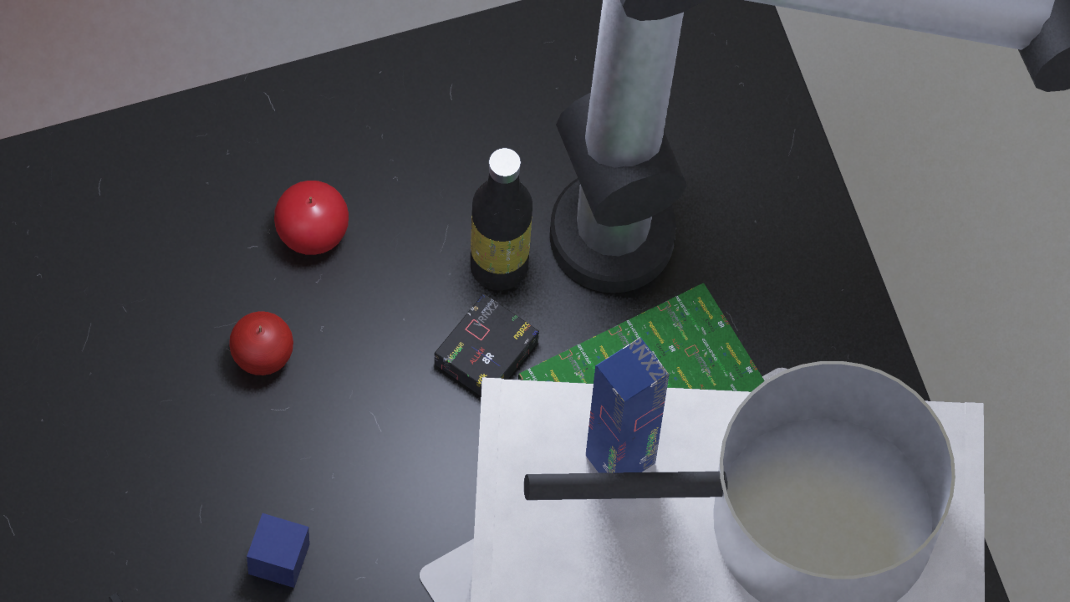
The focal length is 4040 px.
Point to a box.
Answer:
(486, 344)

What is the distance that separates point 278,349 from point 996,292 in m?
1.257

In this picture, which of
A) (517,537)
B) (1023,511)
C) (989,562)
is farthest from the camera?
(1023,511)

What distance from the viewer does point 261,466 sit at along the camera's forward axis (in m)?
4.038

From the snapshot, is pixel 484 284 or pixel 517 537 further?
pixel 484 284

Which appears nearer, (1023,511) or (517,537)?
(517,537)

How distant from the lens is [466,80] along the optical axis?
4229 mm

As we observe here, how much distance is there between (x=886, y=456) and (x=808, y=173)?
70.8 cm

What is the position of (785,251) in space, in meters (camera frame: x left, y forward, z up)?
(-0.258, 4.157, 0.051)

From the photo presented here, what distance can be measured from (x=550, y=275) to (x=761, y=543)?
2.301ft

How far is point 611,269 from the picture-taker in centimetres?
410.3

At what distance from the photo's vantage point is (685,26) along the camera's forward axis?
4264 millimetres

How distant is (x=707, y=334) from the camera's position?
4086mm

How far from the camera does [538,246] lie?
4.150 meters

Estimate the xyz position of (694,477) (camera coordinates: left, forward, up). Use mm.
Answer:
(-134, 3402, -148)

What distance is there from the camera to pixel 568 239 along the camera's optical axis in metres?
4.116

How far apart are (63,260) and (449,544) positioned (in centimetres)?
50.1

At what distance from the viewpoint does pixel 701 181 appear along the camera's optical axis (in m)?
4.187
